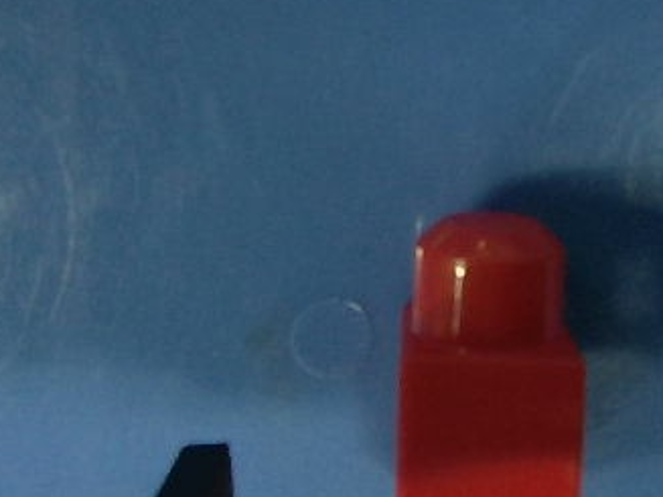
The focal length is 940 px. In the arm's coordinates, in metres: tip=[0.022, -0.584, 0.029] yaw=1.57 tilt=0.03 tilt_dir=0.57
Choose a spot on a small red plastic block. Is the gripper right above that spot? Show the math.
Small red plastic block: at (491, 370)
Where the gripper would land: (517, 456)
Offset right in the image: about -0.005 m
Offset up in the image: about 0.018 m
Image right, in the arm's axes = (cos(yaw), sin(yaw)) = (cos(1.57), sin(1.57)) = (0.001, 1.000)
Image up, in the arm's axes = (-sin(yaw), cos(yaw)) = (-1.000, 0.001)
Move = offset right * image right + offset up * image up = -0.005 * (0.001, 1.000) + 0.018 * (-1.000, 0.001) = (-0.018, -0.005) m
New position = tip + move = (0.022, -0.584) + (-0.018, -0.005) = (0.004, -0.589) m
Length of the move = sqrt((-0.018)^2 + (-0.005)^2) = 0.019 m
Lined up (within 0.02 m)? 0.019 < 0.02, so yes
